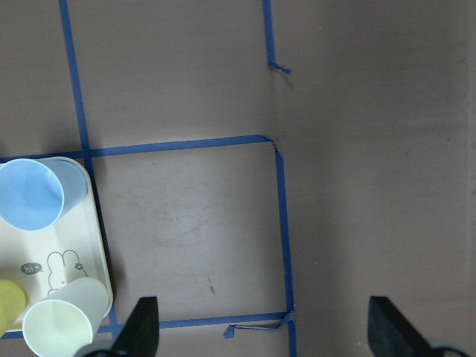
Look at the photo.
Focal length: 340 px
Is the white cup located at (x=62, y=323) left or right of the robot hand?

My answer: left.

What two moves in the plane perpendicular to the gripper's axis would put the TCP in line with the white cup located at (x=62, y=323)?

Shift 238 millimeters to the left and 154 millimeters down.

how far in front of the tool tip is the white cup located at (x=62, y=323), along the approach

Approximately 256 millimeters.

